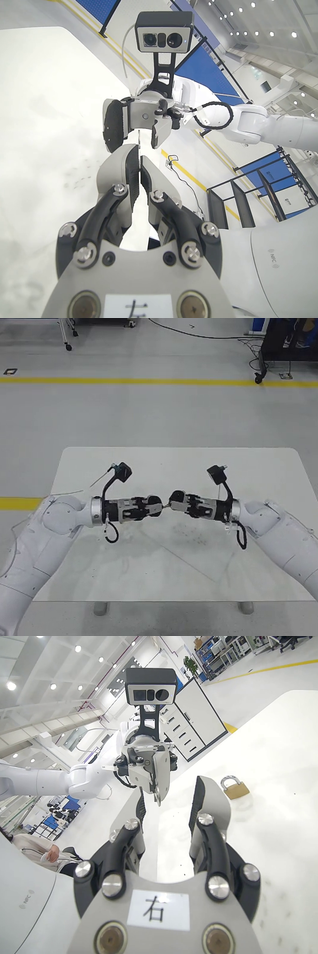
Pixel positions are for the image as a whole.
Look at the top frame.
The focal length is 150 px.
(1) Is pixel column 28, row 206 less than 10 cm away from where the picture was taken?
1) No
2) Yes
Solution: 1
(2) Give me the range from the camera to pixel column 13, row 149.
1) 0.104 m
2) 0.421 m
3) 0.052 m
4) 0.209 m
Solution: 4
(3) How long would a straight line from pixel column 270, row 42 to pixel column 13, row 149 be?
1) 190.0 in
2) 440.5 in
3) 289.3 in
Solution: 3
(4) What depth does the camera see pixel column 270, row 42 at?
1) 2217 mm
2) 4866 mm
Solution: 2
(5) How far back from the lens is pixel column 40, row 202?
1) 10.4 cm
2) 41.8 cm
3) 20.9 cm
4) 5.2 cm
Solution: 3
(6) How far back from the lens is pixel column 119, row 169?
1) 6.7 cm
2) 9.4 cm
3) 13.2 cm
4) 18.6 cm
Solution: 2
